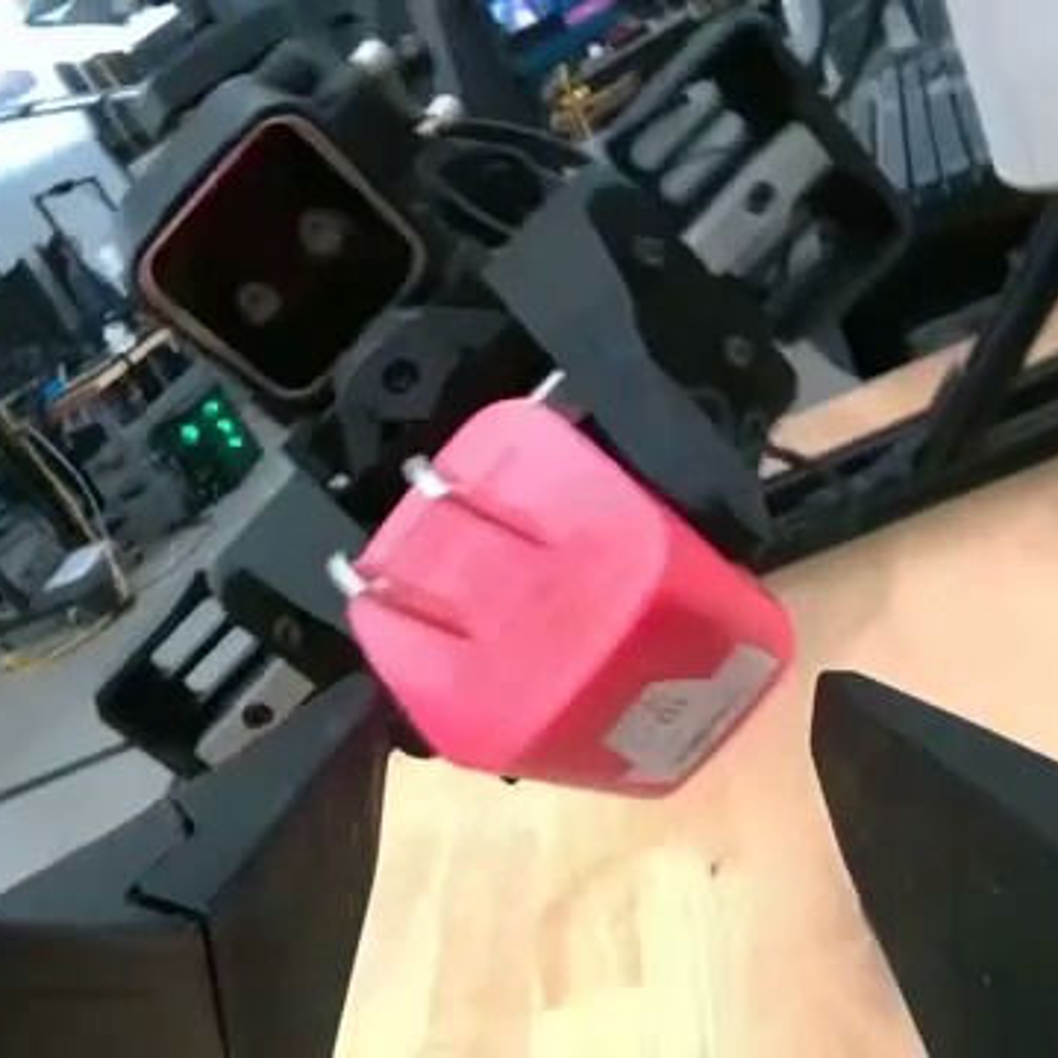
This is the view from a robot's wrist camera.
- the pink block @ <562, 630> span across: 0.047 metres
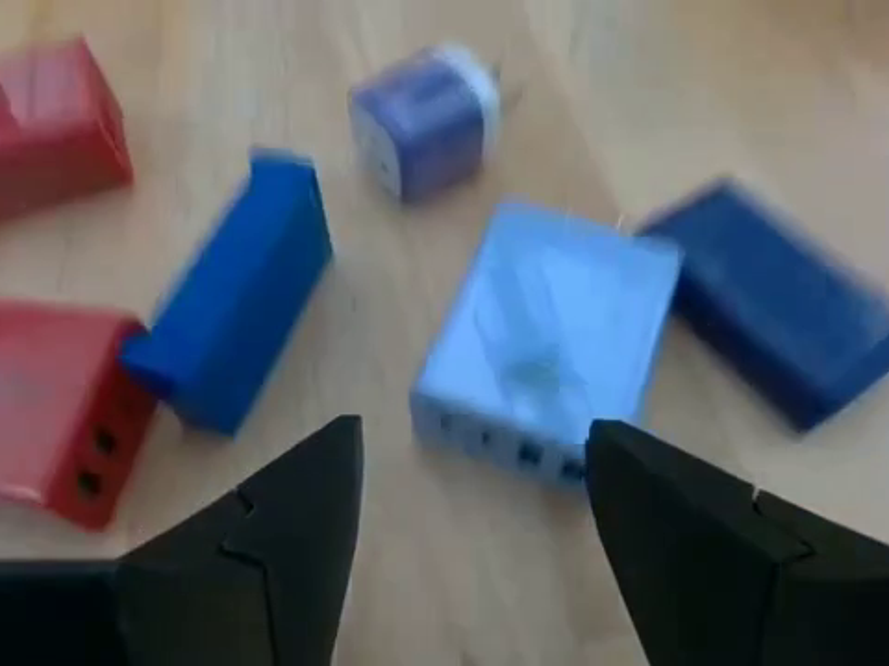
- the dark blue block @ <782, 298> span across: 0.035 metres
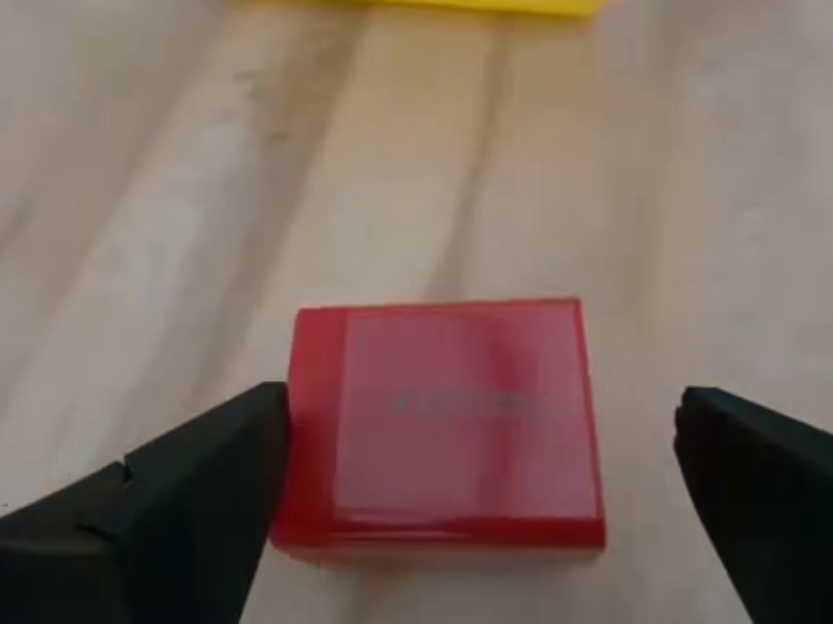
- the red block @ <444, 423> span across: 0.050 metres
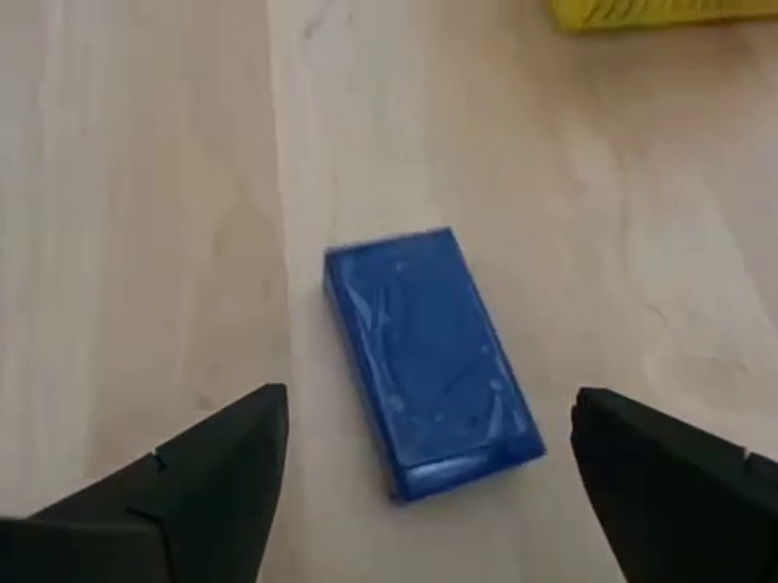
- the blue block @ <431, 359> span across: 0.035 metres
